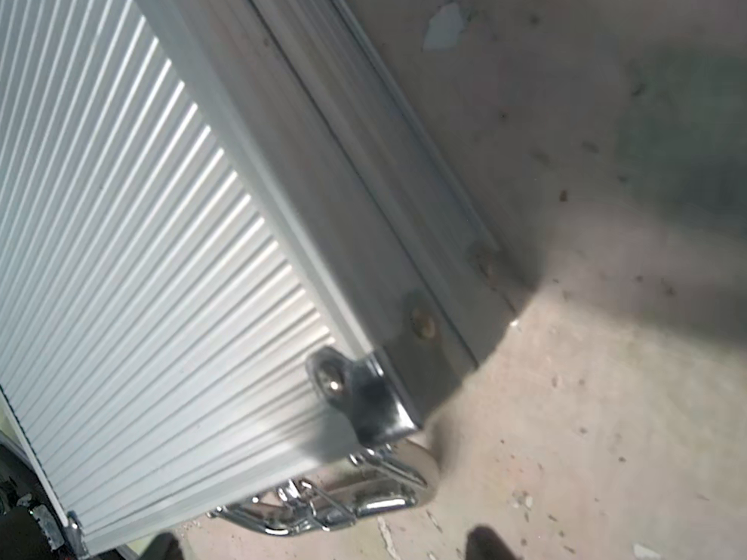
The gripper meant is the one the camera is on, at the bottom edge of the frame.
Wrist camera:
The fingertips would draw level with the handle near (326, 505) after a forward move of 2.9 in.
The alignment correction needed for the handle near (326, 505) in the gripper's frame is 0.3 in to the right and 3.3 in down.
